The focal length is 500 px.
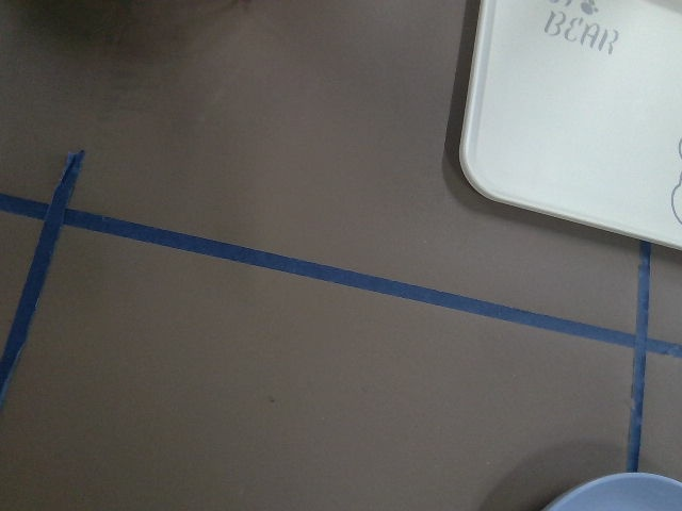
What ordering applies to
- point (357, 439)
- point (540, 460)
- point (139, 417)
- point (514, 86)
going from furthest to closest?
point (514, 86)
point (540, 460)
point (357, 439)
point (139, 417)

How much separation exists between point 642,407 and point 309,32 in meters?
0.350

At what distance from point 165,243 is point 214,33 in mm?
144

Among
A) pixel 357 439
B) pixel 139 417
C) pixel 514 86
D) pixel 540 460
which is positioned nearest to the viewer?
pixel 139 417

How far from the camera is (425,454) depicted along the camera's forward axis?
0.311 metres

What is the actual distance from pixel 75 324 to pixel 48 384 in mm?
35

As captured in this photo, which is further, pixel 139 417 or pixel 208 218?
pixel 208 218

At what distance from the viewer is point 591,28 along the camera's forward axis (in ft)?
1.272

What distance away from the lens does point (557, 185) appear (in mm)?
357

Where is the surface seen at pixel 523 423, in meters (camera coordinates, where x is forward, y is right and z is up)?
(0.328, 0.121, -0.109)

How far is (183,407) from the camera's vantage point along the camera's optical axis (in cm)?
28.6

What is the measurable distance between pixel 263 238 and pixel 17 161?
150 millimetres

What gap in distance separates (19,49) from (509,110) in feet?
1.065

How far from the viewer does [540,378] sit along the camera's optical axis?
13.19 inches

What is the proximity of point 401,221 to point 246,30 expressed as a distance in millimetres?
165

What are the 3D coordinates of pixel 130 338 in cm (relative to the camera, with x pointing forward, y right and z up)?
(28.7, -12.2, -4.6)

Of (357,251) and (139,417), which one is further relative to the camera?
(357,251)

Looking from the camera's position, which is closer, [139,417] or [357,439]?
[139,417]

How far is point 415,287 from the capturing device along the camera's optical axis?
326 mm

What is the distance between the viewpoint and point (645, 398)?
1.146ft

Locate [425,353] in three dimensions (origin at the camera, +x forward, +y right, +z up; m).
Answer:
(0.321, 0.054, -0.062)

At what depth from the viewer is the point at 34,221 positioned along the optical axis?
0.287 meters

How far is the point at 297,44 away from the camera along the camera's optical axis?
33.8 cm
